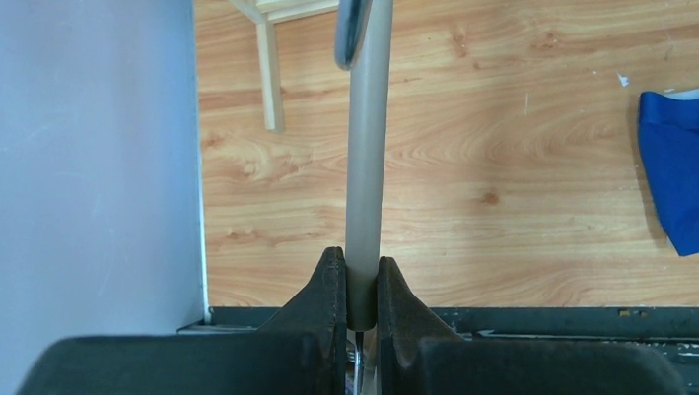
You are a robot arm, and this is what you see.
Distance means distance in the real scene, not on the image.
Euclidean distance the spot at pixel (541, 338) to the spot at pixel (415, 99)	28.6 cm.
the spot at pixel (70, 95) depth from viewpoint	41.5 cm.
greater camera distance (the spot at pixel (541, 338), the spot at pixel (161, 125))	The spot at pixel (161, 125).
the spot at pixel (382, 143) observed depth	11.4 cm.
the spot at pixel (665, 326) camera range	40.2 cm.
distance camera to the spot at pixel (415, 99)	46.6 cm.
